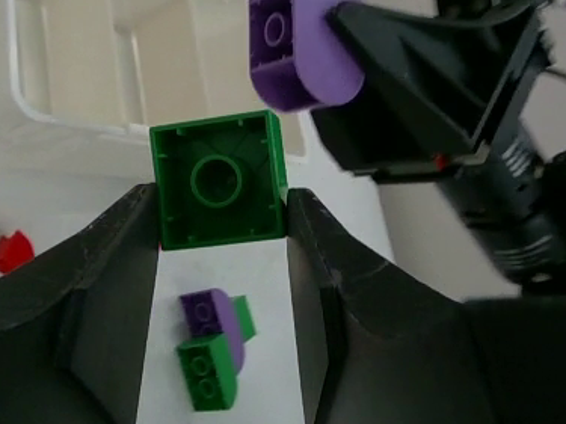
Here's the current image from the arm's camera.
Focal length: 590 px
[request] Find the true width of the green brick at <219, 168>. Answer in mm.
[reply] 32
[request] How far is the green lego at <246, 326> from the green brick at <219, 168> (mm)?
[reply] 323
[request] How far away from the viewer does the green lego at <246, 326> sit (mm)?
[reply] 444
